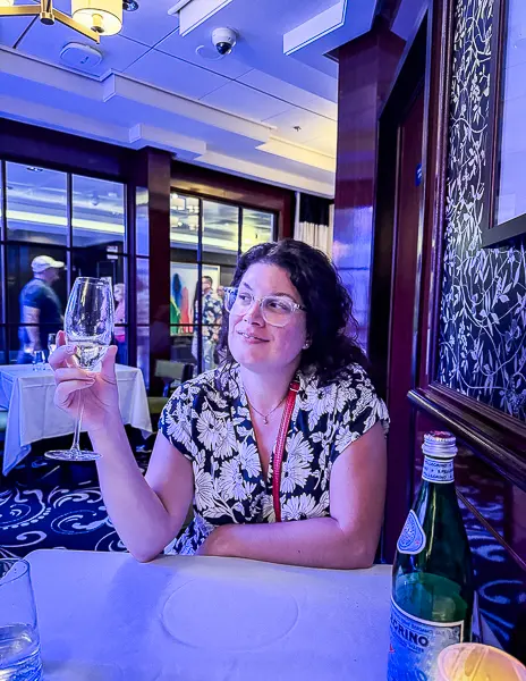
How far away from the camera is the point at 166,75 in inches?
145

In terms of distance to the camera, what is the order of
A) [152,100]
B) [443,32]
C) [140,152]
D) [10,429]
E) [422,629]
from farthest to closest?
[140,152] > [152,100] > [10,429] > [443,32] > [422,629]

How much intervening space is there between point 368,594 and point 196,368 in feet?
16.9

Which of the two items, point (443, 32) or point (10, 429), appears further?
point (10, 429)

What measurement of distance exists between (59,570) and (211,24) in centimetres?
288

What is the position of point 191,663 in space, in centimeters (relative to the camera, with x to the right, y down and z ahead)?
(-9, 41, 58)

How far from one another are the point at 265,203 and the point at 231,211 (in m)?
0.51

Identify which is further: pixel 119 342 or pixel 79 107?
pixel 119 342

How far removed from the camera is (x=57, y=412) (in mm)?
3424

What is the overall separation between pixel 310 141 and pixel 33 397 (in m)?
3.87

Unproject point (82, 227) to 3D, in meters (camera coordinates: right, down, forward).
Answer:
(-1.84, -1.15, 4.74)

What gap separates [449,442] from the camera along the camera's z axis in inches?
19.8

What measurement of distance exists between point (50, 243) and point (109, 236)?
2.00 ft

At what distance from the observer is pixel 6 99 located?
3.87 metres

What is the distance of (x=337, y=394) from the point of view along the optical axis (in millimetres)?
1192

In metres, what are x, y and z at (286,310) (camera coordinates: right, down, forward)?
(0.06, -0.08, 1.21)

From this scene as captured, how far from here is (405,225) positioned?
6.93 feet

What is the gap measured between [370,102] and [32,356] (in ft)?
12.1

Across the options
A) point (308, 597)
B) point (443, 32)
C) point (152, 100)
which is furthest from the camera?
point (152, 100)

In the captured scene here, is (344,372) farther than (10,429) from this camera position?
No

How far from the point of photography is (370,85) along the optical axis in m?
2.31

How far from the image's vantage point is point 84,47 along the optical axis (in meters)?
3.20

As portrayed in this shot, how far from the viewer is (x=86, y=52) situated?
3.25 metres
